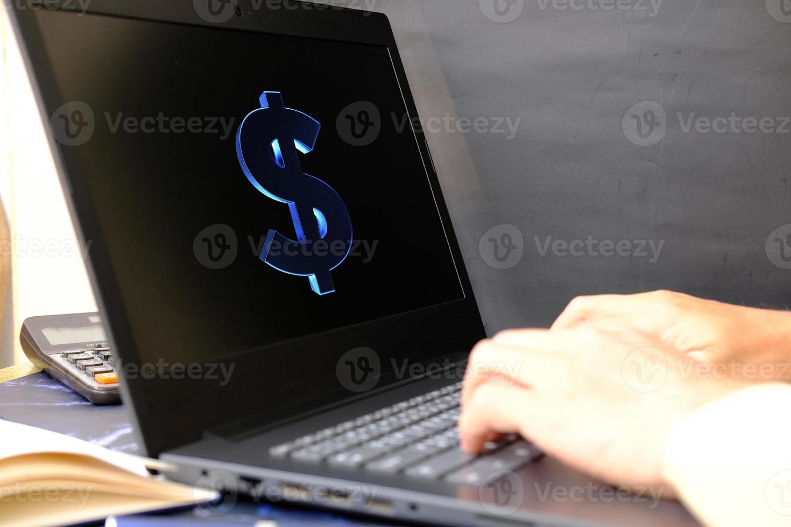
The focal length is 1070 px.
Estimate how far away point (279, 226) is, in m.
0.629
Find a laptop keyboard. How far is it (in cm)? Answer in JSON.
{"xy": [411, 444], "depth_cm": 49.7}
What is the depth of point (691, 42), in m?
0.837
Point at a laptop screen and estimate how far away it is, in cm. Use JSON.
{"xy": [248, 182], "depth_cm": 62.0}
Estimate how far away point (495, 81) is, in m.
0.917
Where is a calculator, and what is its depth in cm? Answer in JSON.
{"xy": [73, 354], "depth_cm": 72.1}
